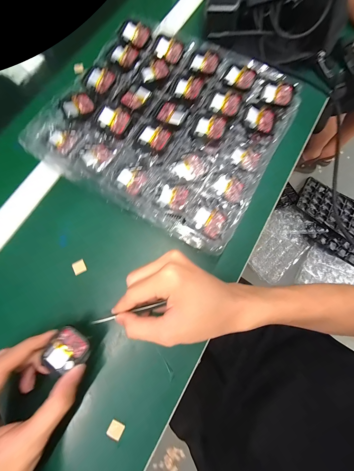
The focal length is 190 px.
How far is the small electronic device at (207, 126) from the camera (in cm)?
24.7
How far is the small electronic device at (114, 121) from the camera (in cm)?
24.5
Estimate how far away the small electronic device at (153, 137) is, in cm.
23.9
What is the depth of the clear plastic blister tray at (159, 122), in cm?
25.6
